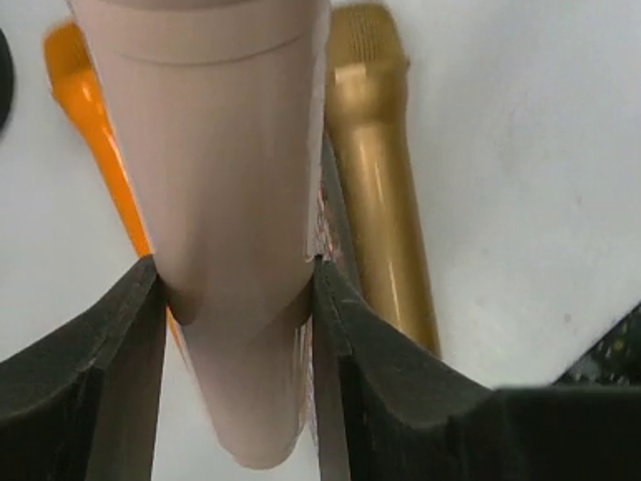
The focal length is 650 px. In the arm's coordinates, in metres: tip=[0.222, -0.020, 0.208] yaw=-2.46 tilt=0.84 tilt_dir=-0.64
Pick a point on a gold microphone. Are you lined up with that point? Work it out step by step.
Gold microphone: at (367, 92)
Spot straight below the gripper: (242, 277)
Error right in the picture ≈ 0.010 m
Error up in the picture ≈ 0.054 m
Picture right, in the arm's axes = (cos(yaw), sin(yaw)) = (cos(-2.46), sin(-2.46)) = (-0.777, -0.630)
Picture up, in the arm's axes = (-sin(yaw), cos(yaw)) = (0.630, -0.777)
Move = error right × picture right + error up × picture up = 0.010 × (-0.777, -0.630) + 0.054 × (0.630, -0.777) = (0.026, -0.048) m
Target = tip + move = (0.222, -0.020) + (0.026, -0.048) = (0.248, -0.068) m
Distance to move = √(0.026² + (-0.048)²) = 0.055 m
Lined up (within 0.02 m)? 0.055 ≥ 0.02, so no
